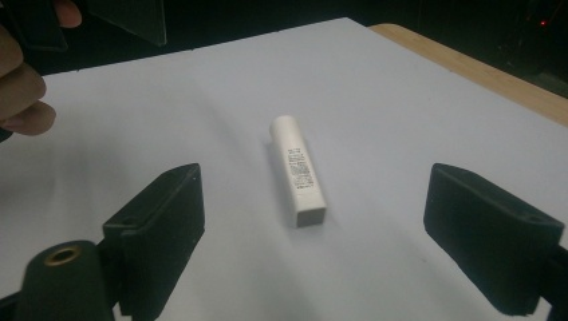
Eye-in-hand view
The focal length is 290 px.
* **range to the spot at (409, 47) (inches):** 16.6
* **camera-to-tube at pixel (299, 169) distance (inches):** 7.6
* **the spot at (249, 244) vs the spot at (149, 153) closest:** spot at (249, 244)
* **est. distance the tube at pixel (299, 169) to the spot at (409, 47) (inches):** 13.2
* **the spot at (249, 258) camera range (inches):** 6.7
